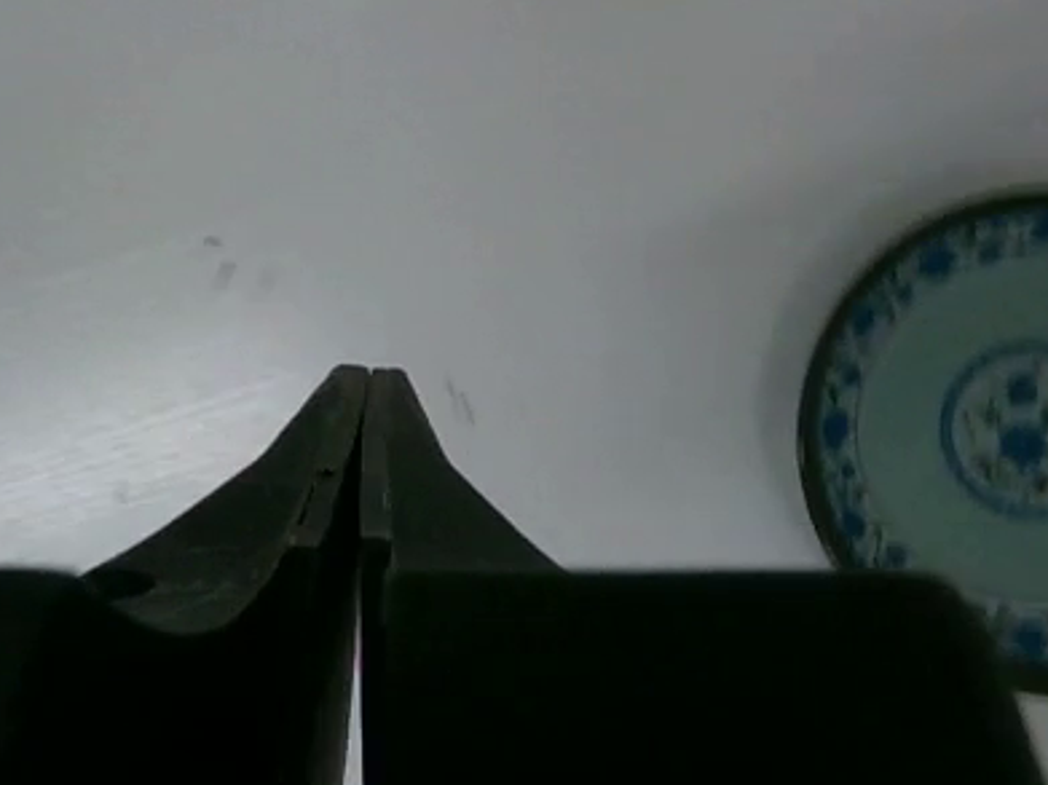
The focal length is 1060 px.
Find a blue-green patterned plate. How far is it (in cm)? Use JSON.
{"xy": [1019, 430], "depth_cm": 31.9}
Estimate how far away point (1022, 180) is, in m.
0.324
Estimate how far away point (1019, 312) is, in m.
0.319
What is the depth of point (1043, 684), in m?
0.308
